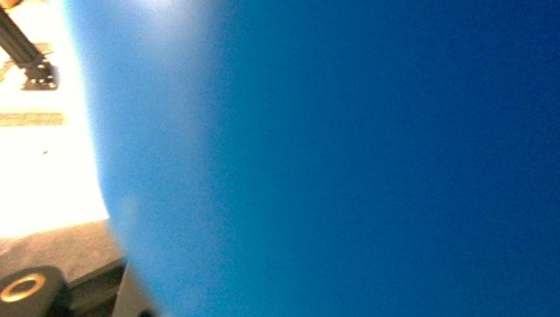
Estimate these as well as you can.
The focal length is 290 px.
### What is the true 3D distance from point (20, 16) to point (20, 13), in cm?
3.3 cm

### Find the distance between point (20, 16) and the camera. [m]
1.475 m

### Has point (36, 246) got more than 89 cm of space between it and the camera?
no

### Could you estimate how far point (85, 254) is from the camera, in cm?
37.2 cm

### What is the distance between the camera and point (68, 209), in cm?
90.0 cm

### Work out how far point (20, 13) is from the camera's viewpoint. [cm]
149.3 cm

